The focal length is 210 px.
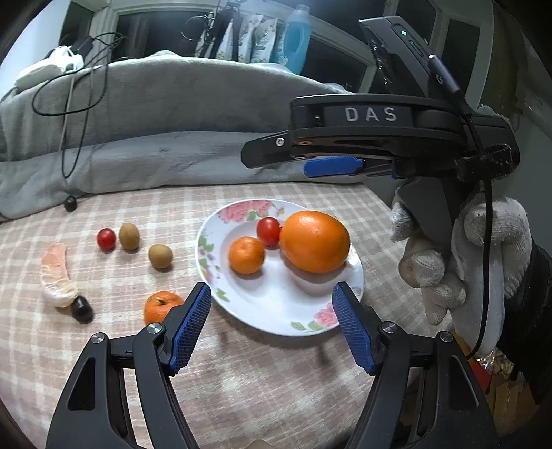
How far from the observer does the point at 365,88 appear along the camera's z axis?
3.700 feet

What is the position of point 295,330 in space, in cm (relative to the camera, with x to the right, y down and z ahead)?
(1.8, 7.8, 15.1)

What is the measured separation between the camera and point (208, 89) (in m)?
0.268

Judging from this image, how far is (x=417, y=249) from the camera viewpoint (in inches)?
4.32

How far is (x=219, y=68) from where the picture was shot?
0.250 meters

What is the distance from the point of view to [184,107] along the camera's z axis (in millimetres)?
272

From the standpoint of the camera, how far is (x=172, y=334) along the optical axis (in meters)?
0.069

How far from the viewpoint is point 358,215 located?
0.369m

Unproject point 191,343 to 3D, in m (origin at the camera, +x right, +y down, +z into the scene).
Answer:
(-0.036, 0.051, 0.080)

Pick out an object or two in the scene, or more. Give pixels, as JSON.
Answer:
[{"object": "pomelo wedge", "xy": [57, 276]}]

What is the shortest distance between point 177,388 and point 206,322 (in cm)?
6.7

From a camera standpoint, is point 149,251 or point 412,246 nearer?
point 412,246

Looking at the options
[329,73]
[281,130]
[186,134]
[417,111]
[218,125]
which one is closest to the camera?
[417,111]

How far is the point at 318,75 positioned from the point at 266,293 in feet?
4.306

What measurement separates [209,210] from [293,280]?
0.147m

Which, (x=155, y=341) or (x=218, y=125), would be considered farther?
(x=218, y=125)

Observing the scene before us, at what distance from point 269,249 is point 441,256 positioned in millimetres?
182

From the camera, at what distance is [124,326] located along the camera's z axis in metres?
0.139
